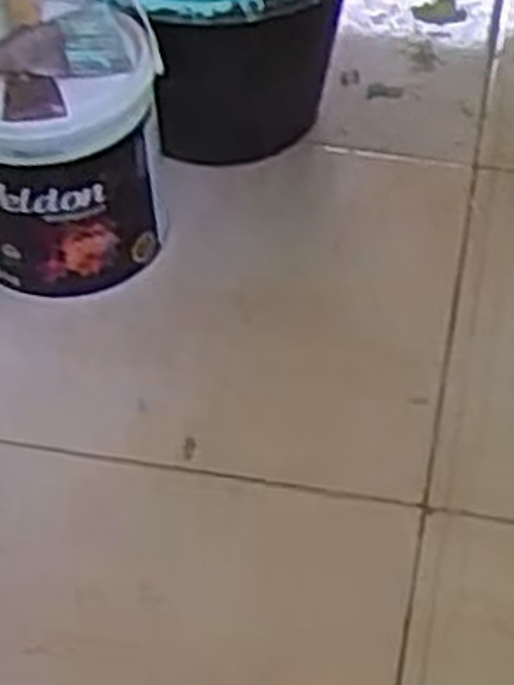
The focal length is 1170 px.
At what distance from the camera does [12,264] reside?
100.6 cm

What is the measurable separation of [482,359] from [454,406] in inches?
2.27

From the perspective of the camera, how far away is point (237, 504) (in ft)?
2.95

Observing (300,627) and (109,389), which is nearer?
(300,627)

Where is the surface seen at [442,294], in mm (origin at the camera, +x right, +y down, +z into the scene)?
(163, -43, 1025)

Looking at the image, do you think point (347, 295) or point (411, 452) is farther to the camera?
point (347, 295)

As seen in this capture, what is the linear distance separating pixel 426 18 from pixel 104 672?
82.2 centimetres

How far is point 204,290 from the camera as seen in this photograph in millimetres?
1050

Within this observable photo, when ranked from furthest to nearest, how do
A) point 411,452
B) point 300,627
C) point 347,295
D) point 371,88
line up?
1. point 371,88
2. point 347,295
3. point 411,452
4. point 300,627

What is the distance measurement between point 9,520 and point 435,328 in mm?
389

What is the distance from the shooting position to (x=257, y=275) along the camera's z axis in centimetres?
107.1

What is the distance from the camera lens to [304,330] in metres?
1.03

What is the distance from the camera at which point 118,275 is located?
40.57 inches

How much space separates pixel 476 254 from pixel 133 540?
42.0 centimetres

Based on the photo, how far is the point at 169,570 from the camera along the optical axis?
0.86 meters

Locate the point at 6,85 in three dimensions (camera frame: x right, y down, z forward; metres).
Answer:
(-0.192, -0.197, 0.940)

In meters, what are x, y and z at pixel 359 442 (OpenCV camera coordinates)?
(0.083, 0.081, 0.938)

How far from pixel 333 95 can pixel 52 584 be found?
2.007 feet

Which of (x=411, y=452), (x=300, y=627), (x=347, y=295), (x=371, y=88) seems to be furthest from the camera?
(x=371, y=88)

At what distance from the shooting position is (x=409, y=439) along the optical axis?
0.94 m

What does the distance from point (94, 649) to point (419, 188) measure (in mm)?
551

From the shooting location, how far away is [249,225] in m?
1.13

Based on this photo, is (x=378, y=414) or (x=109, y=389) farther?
(x=109, y=389)
